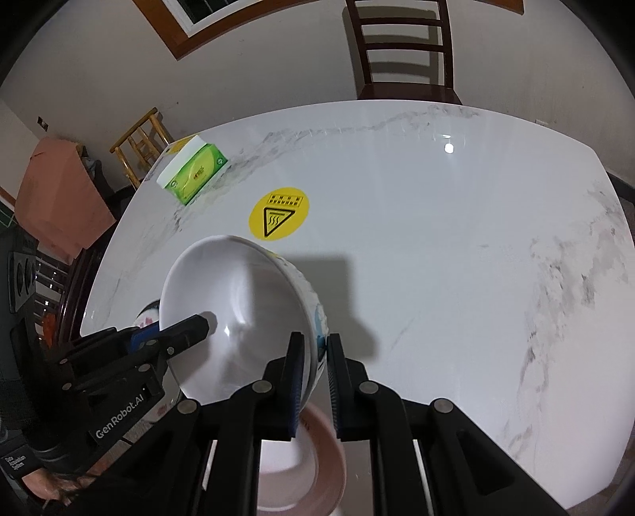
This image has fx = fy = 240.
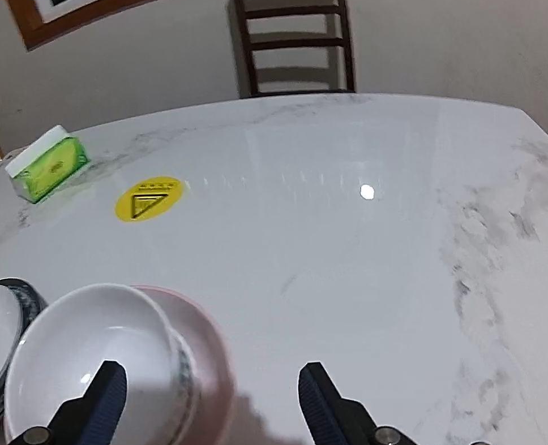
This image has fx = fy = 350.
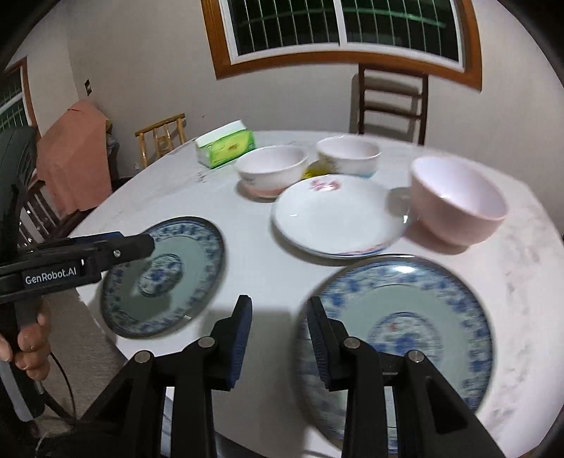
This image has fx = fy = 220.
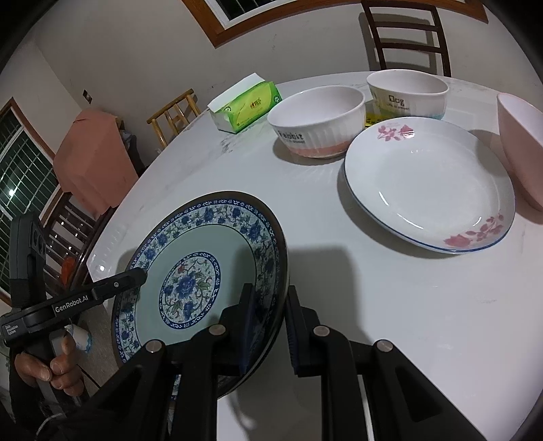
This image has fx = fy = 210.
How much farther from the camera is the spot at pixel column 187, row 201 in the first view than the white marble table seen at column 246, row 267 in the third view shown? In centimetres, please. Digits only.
19.0

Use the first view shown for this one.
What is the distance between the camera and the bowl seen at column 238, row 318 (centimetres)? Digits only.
17.0

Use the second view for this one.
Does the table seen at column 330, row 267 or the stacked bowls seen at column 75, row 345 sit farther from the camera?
table

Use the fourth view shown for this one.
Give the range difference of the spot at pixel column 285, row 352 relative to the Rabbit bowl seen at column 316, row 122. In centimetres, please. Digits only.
-3.4

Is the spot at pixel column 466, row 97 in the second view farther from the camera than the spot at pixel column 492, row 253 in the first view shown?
Yep.

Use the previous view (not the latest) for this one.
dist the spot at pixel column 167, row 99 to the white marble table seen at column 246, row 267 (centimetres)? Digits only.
168.1

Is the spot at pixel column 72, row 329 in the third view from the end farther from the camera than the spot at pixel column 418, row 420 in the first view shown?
Yep.

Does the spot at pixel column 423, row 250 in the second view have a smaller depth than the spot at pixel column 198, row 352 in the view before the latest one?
Nope.

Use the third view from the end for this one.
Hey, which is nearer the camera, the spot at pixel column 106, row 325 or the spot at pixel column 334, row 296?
spot at pixel column 106, row 325

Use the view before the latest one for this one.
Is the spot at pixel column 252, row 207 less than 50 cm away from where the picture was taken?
Yep.

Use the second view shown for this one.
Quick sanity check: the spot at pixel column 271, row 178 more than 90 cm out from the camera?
Nope.

